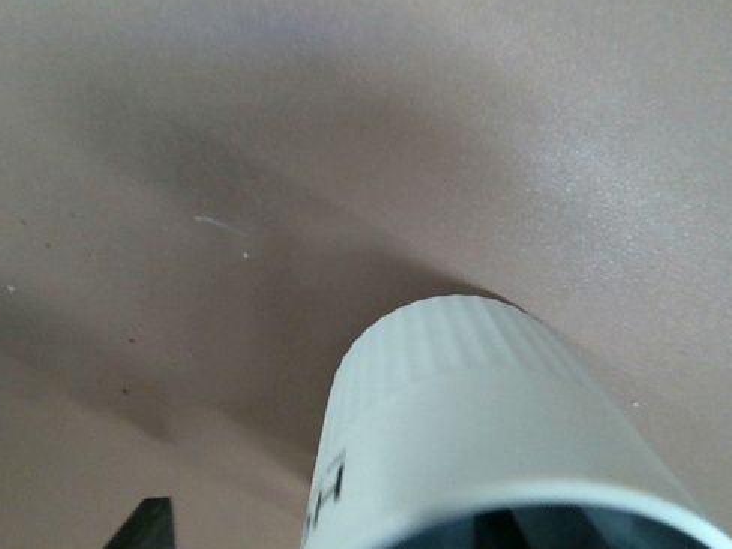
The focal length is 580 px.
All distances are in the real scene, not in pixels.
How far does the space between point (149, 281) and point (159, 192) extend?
2.8cm

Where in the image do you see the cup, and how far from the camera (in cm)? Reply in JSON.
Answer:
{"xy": [510, 492], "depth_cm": 9.1}

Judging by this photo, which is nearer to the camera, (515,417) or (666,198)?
(515,417)

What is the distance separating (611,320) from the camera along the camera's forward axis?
16.8 cm

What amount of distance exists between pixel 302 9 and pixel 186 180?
0.058 meters

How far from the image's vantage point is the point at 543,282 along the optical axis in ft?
0.549

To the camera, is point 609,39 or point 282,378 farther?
point 282,378

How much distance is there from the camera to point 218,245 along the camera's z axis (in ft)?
0.573

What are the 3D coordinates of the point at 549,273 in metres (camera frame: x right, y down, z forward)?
(0.053, 0.000, 0.167)

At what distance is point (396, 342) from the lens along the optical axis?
0.157 m

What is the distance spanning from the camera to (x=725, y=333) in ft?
0.541

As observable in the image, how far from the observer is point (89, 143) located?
17.2cm

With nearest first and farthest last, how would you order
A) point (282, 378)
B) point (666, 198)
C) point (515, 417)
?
1. point (515, 417)
2. point (666, 198)
3. point (282, 378)

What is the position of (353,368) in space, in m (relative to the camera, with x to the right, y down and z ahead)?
(-0.004, 0.027, 0.165)

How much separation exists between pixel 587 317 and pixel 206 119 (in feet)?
0.406

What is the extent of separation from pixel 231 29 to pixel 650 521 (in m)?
0.160

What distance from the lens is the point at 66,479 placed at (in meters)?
0.198

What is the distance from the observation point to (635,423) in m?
0.175
